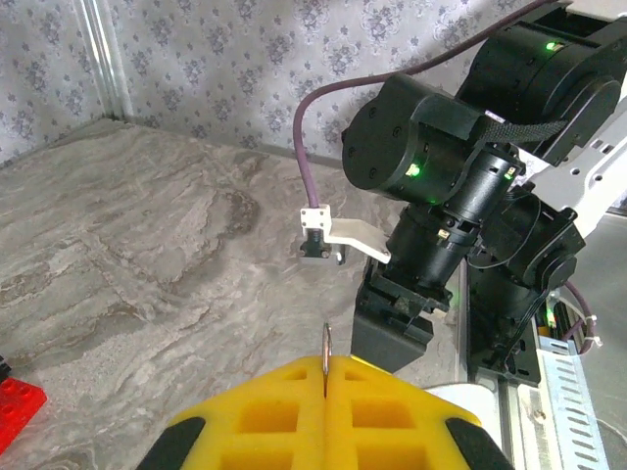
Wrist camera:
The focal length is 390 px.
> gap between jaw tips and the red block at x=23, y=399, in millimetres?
Approximately 344 millimetres
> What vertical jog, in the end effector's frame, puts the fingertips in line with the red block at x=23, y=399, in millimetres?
Down by 185 millimetres
